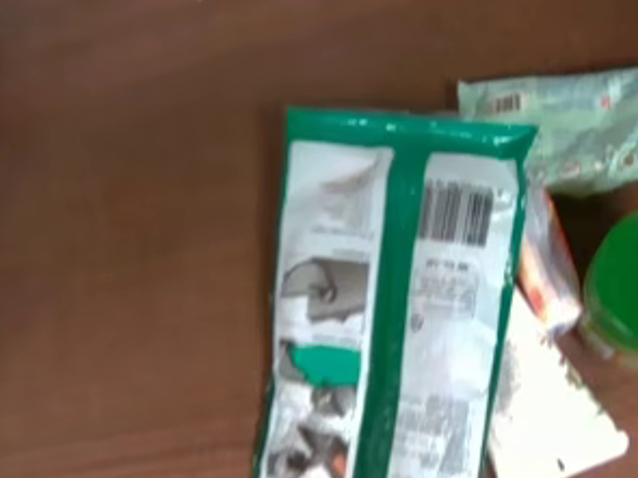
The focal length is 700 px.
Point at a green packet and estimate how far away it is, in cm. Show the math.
Location: (403, 193)
Edges: (270, 379), (489, 406)
Apparent size = sqrt((489 - 270)^2 + (406 - 379)^2) = 221 px
Real size: about 12.6 cm
Depth = focal length * real size / apparent size = 700 * 12.6 / 221 = 39.9 cm
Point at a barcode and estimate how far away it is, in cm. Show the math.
Location: (457, 210)
Edges: (421, 208), (490, 217)
Apparent size = sqrt((490 - 421)^2 + (217 - 208)^2) = 70 px
Real size: about 3.6 cm
Depth = focal length * real size / apparent size = 700 * 3.6 / 70 = 36.0 cm
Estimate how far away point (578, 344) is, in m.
0.400
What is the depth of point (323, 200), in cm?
38.4
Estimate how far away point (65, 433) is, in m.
0.441
